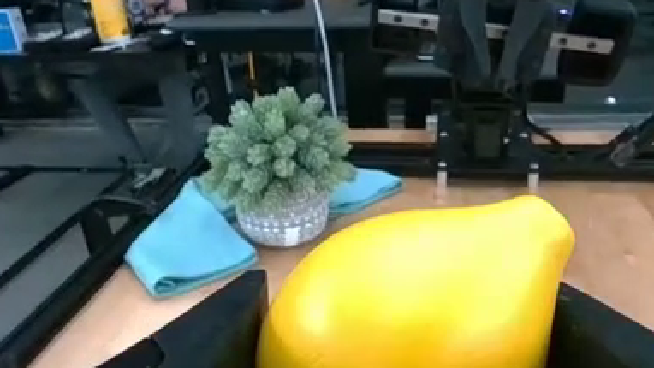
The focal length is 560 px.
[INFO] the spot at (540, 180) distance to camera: 652 mm
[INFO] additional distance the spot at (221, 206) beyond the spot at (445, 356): 538 mm
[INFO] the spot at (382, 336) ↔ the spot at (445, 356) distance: 9 mm
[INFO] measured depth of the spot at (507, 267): 78 mm
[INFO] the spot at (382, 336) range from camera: 72 mm
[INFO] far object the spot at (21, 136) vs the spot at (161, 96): the spot at (21, 136)
